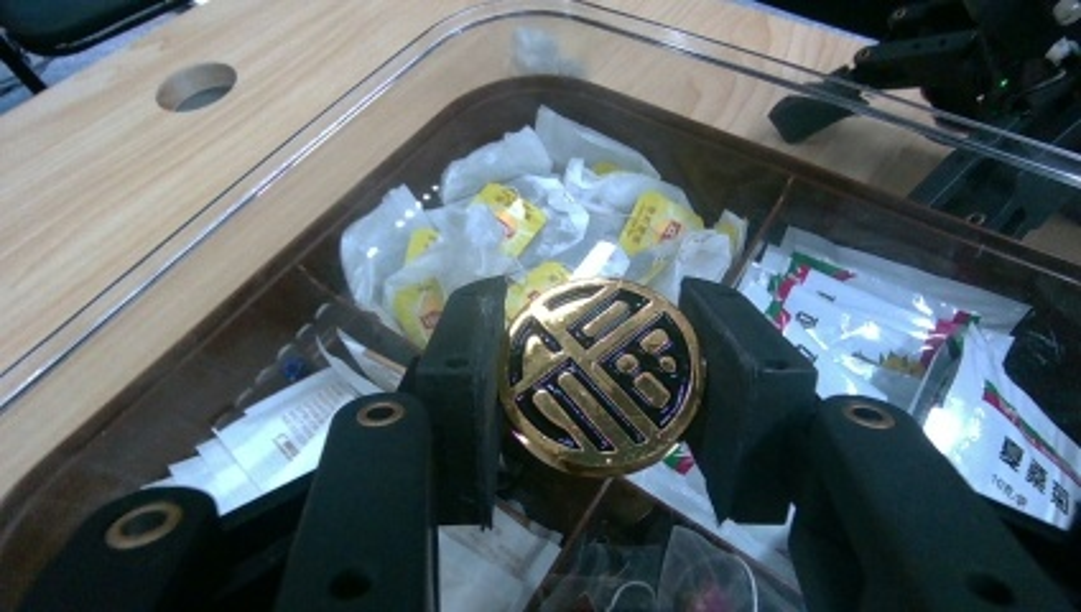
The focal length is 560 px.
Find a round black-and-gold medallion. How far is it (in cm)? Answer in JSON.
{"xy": [602, 376], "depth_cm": 9.5}
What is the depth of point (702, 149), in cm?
20.9
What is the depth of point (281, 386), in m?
0.202
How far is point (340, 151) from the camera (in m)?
0.304
